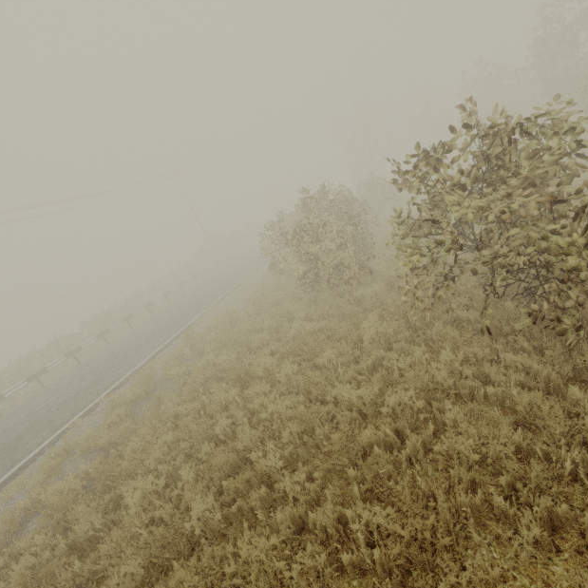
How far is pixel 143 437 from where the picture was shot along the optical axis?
684 centimetres

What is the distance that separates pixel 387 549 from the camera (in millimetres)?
2957

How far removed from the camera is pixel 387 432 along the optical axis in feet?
13.9

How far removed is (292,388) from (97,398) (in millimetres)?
8192

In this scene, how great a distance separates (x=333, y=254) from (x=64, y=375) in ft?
50.8

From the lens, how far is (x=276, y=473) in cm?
453

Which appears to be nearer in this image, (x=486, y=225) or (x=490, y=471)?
(x=490, y=471)

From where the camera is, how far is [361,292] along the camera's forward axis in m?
9.16

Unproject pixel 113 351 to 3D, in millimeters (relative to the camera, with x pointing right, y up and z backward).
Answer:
(-9273, -2981, -15590)

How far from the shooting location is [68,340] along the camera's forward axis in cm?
2065

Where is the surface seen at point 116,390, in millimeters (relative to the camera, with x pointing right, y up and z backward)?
(-6319, -3449, -10774)

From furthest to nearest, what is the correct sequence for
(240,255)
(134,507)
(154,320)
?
1. (240,255)
2. (154,320)
3. (134,507)

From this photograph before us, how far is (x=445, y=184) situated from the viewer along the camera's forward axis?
14.9ft

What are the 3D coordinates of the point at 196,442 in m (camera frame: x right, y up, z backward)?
(-1.95, -2.95, -6.02)

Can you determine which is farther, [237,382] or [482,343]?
[237,382]

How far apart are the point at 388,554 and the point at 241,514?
2.32 m

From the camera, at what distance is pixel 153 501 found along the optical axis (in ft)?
15.7

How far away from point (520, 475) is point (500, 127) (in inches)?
179

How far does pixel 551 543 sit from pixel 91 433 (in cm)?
875

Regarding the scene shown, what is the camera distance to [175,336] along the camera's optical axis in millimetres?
13904

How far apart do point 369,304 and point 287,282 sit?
6.68 metres

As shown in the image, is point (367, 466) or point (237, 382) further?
point (237, 382)

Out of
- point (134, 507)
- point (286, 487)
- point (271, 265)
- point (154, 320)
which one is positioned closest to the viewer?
point (286, 487)
